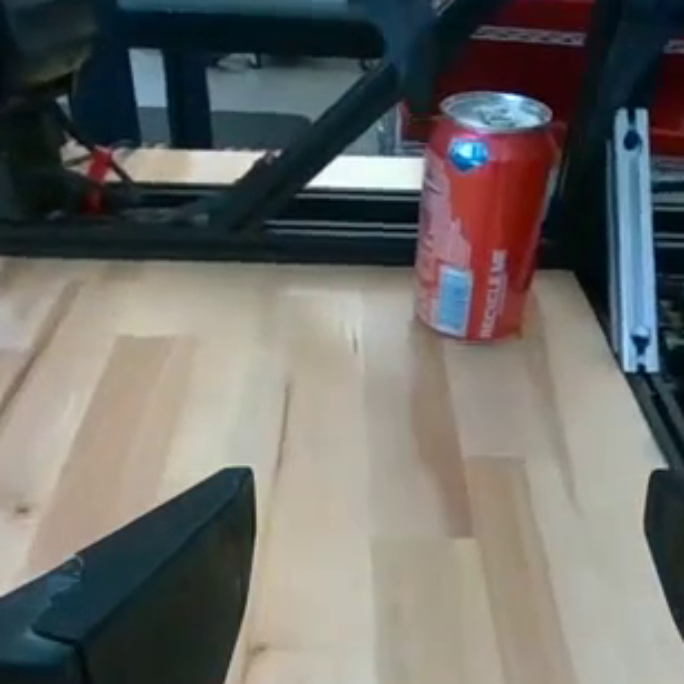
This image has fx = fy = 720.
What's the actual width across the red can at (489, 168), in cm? 6.0 centimetres.
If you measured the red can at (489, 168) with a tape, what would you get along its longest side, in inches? 4.9 inches.
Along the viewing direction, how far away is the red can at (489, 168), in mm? 337 millimetres.
